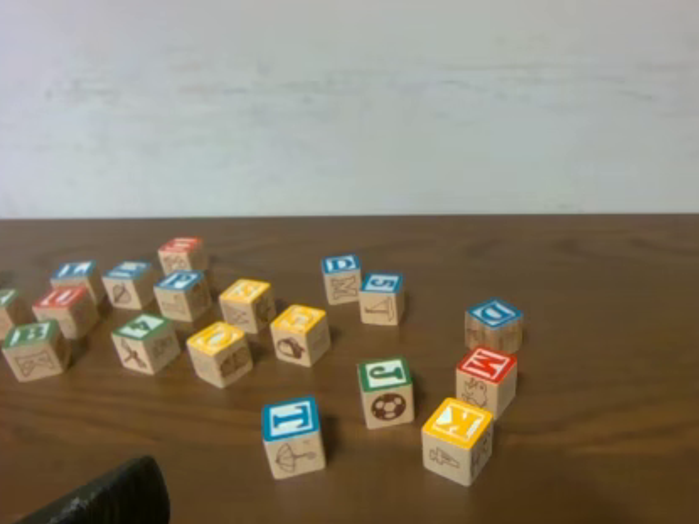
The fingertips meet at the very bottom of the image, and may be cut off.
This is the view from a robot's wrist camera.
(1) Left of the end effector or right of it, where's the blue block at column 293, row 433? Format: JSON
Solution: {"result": "left"}
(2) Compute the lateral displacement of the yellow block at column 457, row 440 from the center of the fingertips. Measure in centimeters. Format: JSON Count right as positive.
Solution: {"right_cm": 1.3}
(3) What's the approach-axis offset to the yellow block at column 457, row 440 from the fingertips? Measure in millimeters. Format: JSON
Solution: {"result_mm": 160}
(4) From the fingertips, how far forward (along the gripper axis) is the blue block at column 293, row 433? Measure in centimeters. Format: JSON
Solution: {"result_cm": 16.6}
